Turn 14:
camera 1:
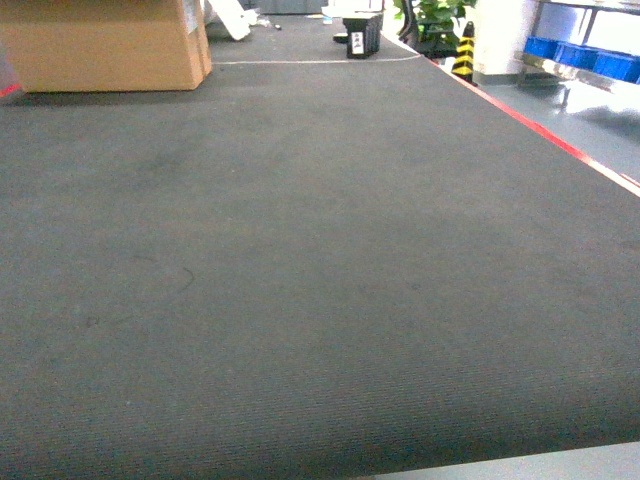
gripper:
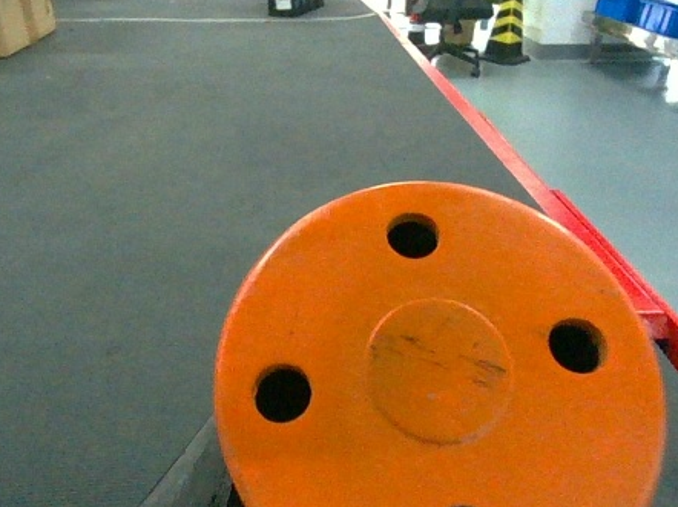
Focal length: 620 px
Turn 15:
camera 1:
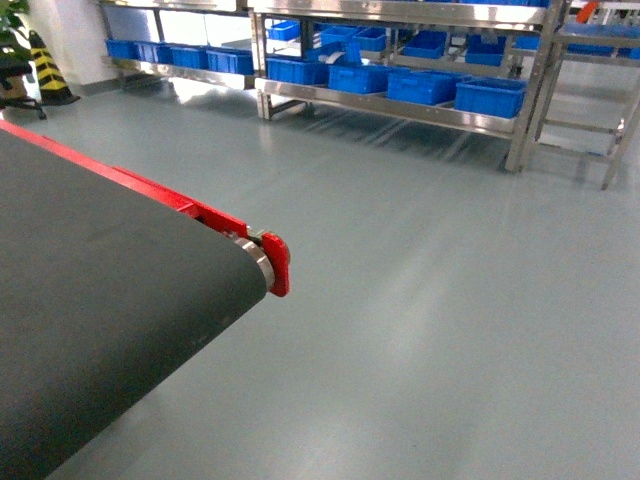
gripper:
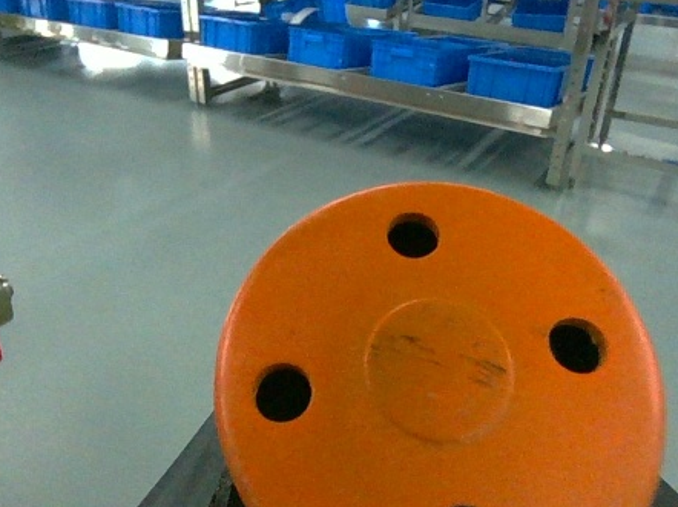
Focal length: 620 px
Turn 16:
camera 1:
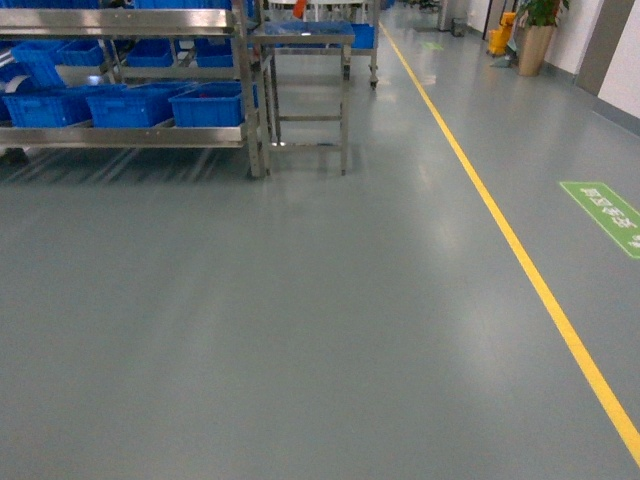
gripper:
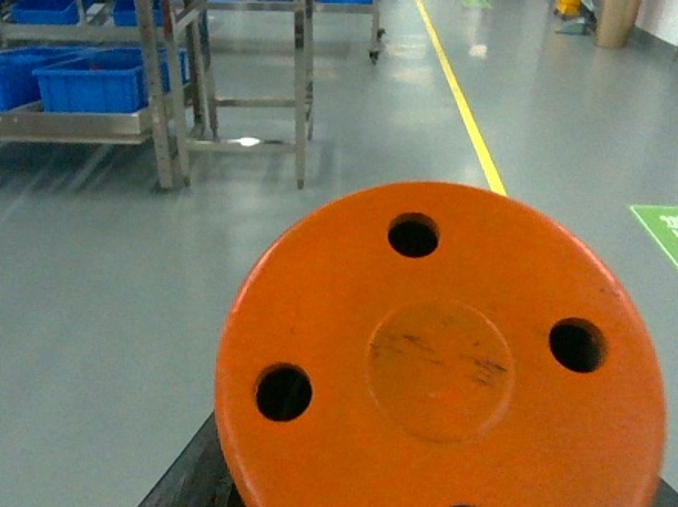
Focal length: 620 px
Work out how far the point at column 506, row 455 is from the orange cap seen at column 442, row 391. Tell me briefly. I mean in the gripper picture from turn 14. They're about 0.9 cm apart.
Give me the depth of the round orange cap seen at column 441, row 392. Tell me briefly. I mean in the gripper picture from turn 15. 6.5 cm or so.
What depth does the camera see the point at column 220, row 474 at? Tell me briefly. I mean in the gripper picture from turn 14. The camera is 7.0 cm from the point at column 220, row 474.
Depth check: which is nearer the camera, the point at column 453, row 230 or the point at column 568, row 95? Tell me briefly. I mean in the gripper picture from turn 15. the point at column 453, row 230
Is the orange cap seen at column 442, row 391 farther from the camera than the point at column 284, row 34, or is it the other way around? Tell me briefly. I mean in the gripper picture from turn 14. That's the point at column 284, row 34.
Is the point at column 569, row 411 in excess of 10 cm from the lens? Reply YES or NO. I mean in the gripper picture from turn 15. NO
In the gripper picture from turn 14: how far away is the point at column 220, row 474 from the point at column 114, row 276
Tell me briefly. Just about 48.3 cm.
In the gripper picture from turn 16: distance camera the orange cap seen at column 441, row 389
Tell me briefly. Maybe 6.5 cm.
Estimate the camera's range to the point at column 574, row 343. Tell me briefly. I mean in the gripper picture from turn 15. Estimated at 6.7 cm.
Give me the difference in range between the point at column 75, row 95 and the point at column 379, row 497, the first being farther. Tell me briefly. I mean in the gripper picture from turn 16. 205.6 cm farther.
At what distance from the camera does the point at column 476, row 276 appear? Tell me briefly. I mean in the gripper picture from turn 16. That's 6.7 cm.
